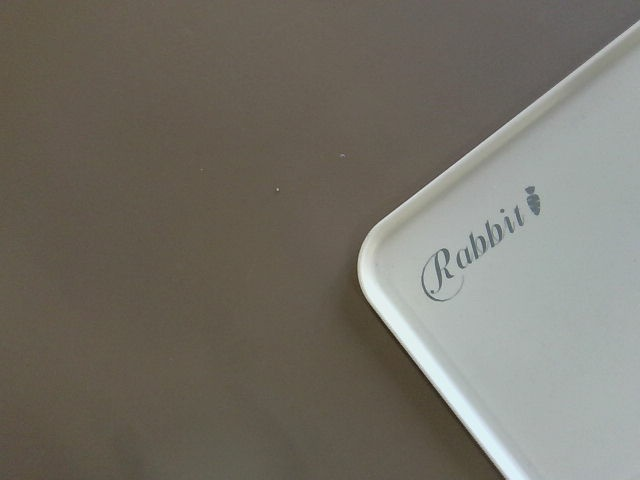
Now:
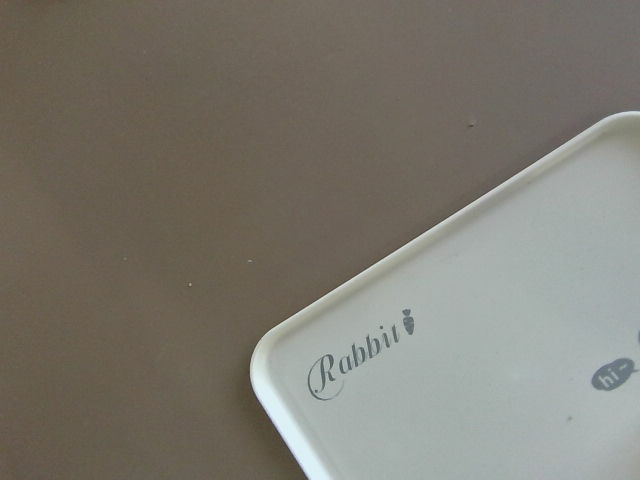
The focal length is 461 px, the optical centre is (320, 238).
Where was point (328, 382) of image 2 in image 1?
[445, 280]
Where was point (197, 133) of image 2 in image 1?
[271, 20]
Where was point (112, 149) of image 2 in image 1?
[178, 50]
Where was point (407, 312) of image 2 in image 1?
[531, 190]
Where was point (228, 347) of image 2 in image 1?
[326, 254]
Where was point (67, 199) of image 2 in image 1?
[132, 112]
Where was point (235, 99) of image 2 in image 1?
out of view
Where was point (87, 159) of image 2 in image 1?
[151, 65]
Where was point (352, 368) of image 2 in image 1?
[472, 261]
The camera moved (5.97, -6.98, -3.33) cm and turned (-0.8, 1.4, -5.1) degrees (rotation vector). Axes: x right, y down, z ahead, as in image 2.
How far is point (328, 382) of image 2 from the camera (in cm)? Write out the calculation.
Match in image 1: (445, 280)
Lens distortion: small
Without the rotation = (445, 280) rotated by (0.8, -1.4, 5.1) degrees = (429, 284)
Parallax in x = 429 − 328 = 101 px
Pixels from centre = 429 − 320 = 109 px
Depth = (focal length × move right − pixels from centre × move ahead) ÷ parallax = (461 × 5.97 − 109 × (-3.33)) ÷ 101 = (2752.17 − (-362.97)) ÷ 101 = 3115.14 ÷ 101 = 30.8 cm
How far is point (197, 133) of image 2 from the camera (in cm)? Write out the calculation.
Match in image 1: (271, 20)
Lens distortion: small
Without the rotation = (271, 20) rotated by (0.8, -1.4, 5.1) degrees = (279, 8)
Parallax in y = 8 − 133 = -125 px
Pixels from centre = 8 − 238 = -230 px
Depth = (focal length × move down − pixels from centre × move ahead) ÷ parallax = (461 × (-6.98) − (-230) × (-3.33)) ÷ (-125) = (-3217.78 − 765.9) ÷ (-125) = -3983.68 ÷ (-125) = 31.9 cm
